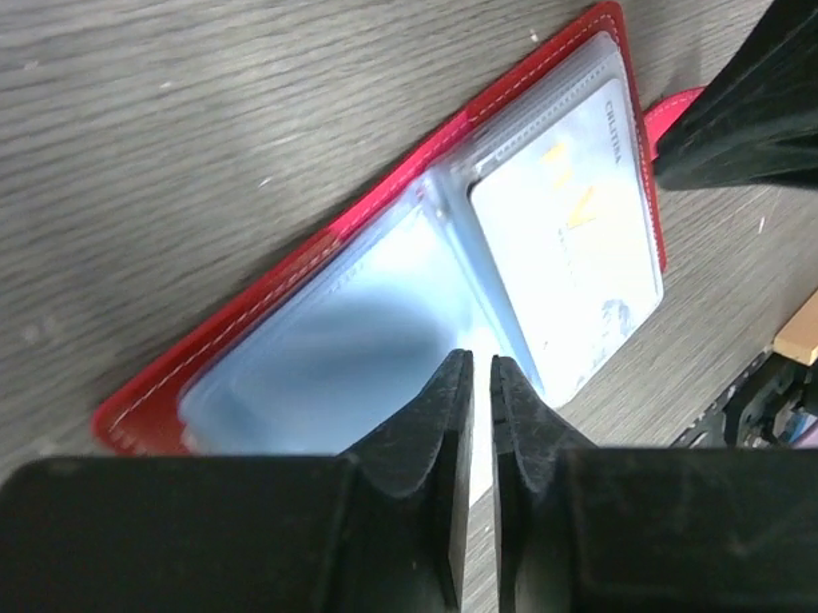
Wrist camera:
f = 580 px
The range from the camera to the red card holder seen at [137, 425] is 10.9 cm.
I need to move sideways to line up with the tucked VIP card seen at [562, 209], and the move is 2.1 cm right.
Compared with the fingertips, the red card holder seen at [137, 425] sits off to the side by 6.4 cm left.
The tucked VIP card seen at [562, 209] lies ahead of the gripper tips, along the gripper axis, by 3.1 cm.
